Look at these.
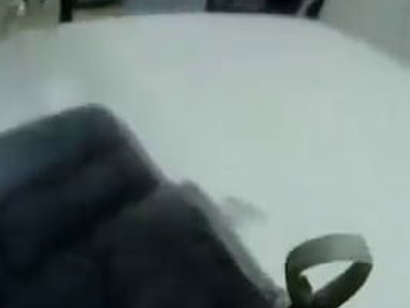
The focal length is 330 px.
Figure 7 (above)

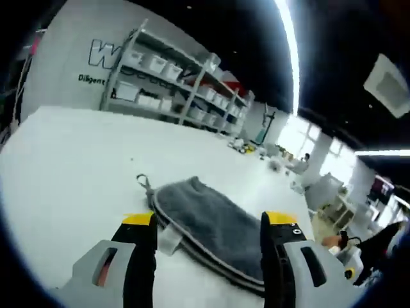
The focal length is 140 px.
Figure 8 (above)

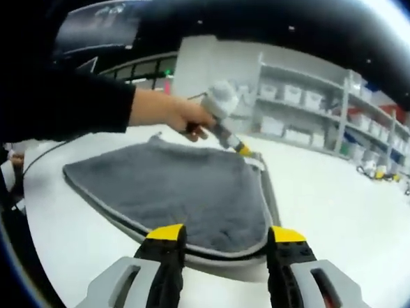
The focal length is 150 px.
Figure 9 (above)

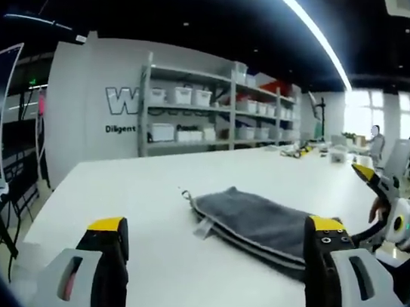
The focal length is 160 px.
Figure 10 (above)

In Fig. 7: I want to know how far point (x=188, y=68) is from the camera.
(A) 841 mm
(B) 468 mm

B

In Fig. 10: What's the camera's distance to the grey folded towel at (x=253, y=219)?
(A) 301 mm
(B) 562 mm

A

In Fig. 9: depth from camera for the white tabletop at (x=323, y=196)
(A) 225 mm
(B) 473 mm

A

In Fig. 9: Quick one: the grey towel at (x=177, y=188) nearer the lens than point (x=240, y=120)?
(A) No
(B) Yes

B

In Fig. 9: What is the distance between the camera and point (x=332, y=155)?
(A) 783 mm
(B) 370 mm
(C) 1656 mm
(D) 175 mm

C

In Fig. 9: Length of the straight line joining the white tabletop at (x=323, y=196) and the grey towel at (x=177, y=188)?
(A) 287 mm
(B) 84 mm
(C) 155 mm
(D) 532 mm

A

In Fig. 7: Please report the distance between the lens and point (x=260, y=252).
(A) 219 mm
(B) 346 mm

A

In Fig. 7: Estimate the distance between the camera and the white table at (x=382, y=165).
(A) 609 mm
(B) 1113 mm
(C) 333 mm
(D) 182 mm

C

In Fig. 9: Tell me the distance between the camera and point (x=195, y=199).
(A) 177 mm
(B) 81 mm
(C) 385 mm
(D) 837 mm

A

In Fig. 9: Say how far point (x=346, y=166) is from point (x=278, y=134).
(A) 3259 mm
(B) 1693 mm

B

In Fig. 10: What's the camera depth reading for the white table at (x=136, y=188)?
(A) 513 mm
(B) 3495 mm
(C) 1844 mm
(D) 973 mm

A

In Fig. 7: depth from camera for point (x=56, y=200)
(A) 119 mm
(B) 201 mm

B

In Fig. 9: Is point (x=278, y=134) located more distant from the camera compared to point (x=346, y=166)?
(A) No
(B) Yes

B

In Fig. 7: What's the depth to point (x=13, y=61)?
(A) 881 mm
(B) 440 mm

B

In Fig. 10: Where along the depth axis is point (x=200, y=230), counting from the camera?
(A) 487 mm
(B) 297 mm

B

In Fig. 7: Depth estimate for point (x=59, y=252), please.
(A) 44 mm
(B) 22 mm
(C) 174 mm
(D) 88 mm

C

